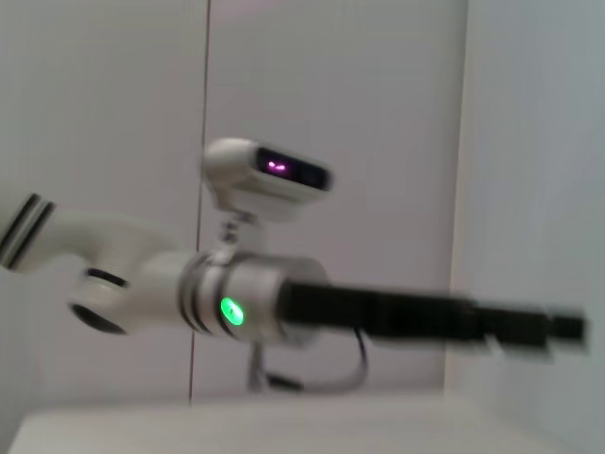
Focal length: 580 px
what is the distance from camera to the point at column 421, row 69 minus the distance to the point at column 560, row 242
Answer in inches. Reply in plain English.
=> The point at column 421, row 69 is farther by 5.8in.
How far off is the point at column 339, row 240 from whoever took this picture, in inches? Reply in plain English.
=> 31.1in.
Depth reading at the point at column 556, row 92, in inches? Reply in plain English.
=> I'd estimate 26.6in.
What depth would a depth sensor at the camera report for the point at column 481, row 222, in inches? Reply in plain English.
=> Roughly 30.7in.
Checking: how far is the point at column 143, row 368 from my camera right now, in inches? Reply in plain English.
=> 28.7in.
